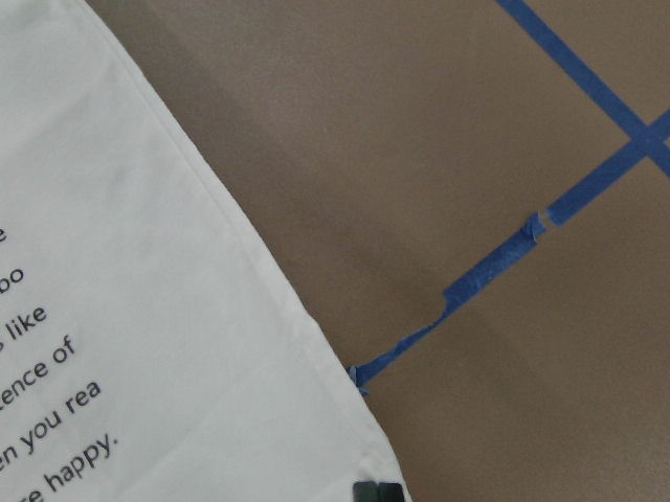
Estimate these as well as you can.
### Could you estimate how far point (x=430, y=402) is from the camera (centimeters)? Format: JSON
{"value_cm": 21.1}

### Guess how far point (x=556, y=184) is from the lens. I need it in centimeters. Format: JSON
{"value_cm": 22.4}

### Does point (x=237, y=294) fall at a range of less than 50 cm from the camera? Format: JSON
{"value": true}

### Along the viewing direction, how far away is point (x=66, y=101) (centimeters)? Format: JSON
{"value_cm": 24.8}

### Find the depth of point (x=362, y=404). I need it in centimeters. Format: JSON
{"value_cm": 19.2}

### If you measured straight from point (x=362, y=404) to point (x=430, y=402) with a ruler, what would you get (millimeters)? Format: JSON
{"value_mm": 36}

